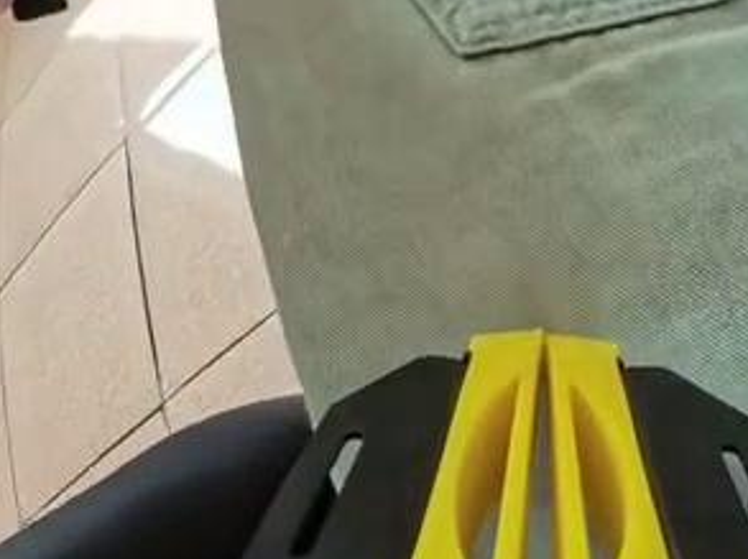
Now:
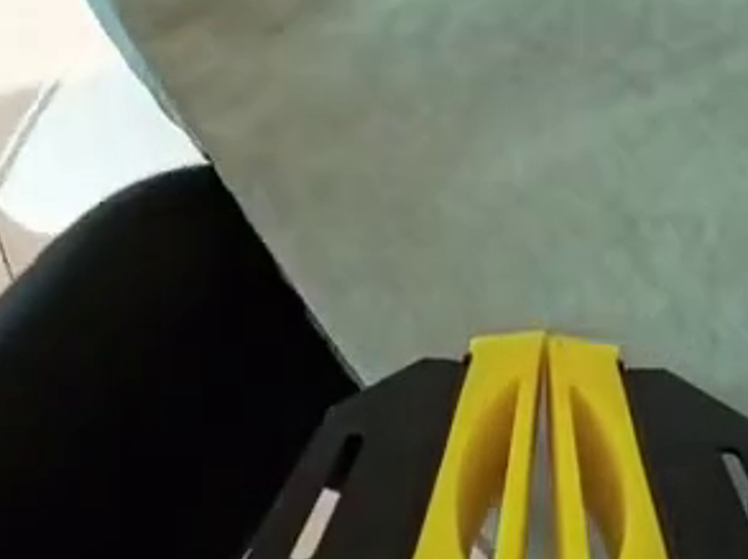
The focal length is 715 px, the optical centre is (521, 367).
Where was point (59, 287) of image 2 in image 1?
[146, 522]
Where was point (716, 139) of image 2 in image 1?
out of view
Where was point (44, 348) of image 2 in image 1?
out of view
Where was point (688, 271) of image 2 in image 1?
out of view
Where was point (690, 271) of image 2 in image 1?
out of view
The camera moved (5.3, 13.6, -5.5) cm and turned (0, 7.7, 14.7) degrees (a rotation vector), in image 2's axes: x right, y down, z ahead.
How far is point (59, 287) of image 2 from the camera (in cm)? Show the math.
Match in image 1: (146, 522)
Lens distortion: too large to triangulate
Depth by eye ~ 28.8 cm
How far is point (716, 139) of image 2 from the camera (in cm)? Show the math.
Match in image 1: out of view, so can't triangulate
Depth by eye ~ 21.2 cm
